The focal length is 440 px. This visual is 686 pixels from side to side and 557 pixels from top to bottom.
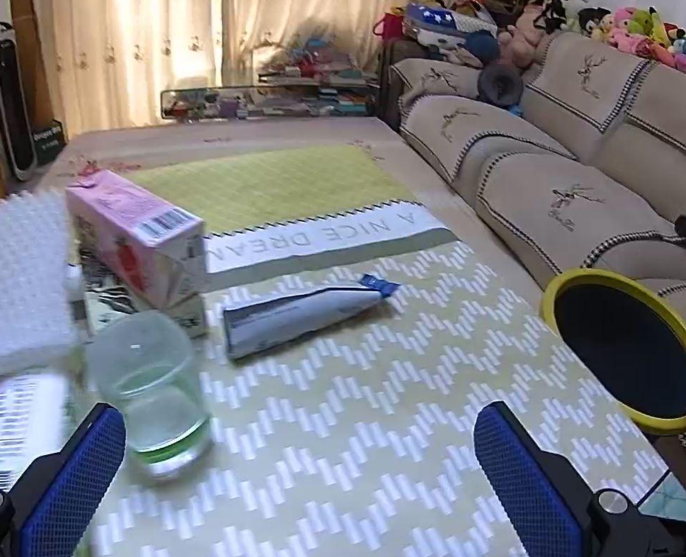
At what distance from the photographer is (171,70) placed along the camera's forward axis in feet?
7.625

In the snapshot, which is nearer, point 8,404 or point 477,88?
point 8,404

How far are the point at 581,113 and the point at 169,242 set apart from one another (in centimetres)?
193.7

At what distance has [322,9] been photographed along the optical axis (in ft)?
7.761

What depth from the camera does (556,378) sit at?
27.5 cm

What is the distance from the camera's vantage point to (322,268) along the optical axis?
34.4cm

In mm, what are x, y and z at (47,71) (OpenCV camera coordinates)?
(-1754, -1302, 1998)

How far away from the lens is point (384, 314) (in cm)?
30.9

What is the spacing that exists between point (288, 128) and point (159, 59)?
0.991m

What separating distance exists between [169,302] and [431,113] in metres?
1.812

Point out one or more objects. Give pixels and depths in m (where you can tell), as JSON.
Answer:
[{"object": "pink strawberry carton", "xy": [136, 243], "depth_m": 0.219}, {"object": "beige sofa", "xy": [582, 193], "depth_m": 1.144}, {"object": "fallen green-white can", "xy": [15, 441], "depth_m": 0.137}, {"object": "toothpaste tube", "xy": [306, 310], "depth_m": 0.274}, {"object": "clear plastic cup", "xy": [157, 385]}, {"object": "white foam net sleeve", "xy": [12, 285]}]

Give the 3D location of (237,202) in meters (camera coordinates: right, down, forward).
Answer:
(-0.099, -0.073, 0.401)

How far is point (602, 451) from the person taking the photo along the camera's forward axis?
0.749 ft

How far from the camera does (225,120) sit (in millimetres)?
2233

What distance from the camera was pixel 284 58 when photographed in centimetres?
248.8

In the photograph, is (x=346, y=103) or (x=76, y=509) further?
(x=346, y=103)

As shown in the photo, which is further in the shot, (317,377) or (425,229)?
(425,229)

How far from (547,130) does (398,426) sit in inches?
78.02
